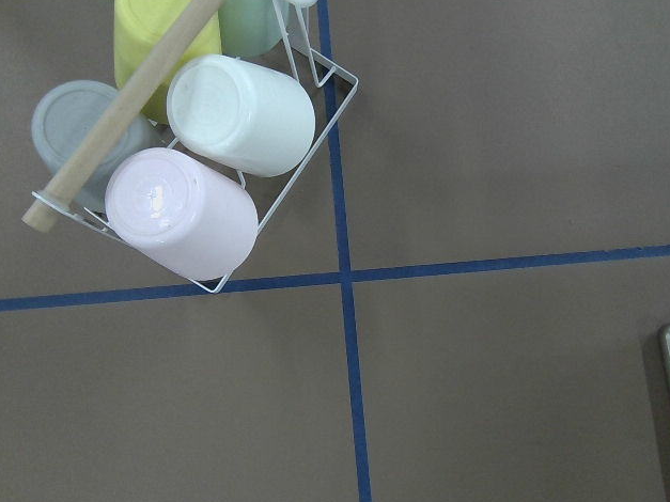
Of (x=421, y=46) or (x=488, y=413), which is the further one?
(x=421, y=46)

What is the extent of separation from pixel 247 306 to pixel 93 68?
0.835 feet

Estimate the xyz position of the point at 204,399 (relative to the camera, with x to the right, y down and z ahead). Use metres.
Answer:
(-0.107, 0.123, 0.410)

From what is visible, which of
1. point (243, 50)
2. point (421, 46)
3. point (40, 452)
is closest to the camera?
point (243, 50)

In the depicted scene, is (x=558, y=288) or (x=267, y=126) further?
(x=558, y=288)

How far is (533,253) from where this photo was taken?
439 mm

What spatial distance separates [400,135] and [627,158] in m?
0.212

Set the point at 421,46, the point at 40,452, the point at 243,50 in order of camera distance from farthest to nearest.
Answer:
the point at 421,46 → the point at 40,452 → the point at 243,50

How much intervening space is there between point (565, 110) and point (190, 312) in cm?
38.4

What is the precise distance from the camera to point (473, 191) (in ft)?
1.460

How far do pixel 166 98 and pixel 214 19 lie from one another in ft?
0.182

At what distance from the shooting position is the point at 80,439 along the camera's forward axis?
40.2 centimetres

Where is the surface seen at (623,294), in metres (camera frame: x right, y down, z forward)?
(0.255, 0.038, 0.437)

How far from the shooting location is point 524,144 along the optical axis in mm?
453

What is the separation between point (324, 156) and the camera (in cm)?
44.4

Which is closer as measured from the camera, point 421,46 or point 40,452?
point 40,452

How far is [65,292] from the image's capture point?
41.8cm

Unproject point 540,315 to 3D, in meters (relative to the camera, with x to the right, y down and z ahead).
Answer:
(0.179, 0.056, 0.432)

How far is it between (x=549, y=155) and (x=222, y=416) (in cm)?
36.7

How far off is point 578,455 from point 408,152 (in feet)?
0.978

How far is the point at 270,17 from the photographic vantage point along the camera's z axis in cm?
33.4

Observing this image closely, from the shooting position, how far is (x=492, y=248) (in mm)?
438

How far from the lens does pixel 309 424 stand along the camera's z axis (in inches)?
16.18
